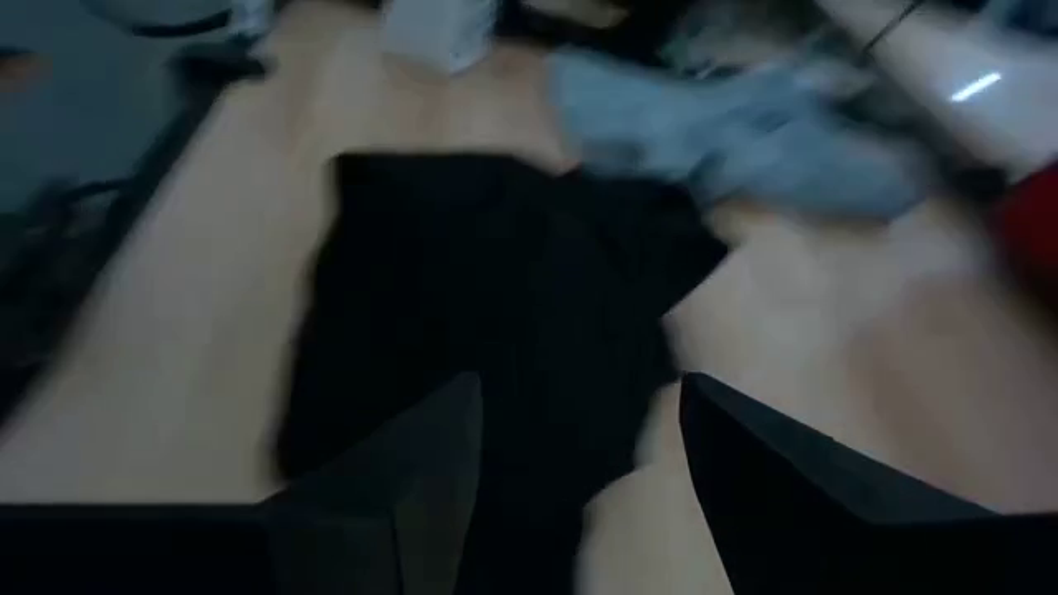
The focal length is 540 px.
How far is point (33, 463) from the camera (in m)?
0.197
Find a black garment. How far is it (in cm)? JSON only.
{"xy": [505, 271], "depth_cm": 32.0}
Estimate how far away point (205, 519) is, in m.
0.034
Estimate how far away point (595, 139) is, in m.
0.431
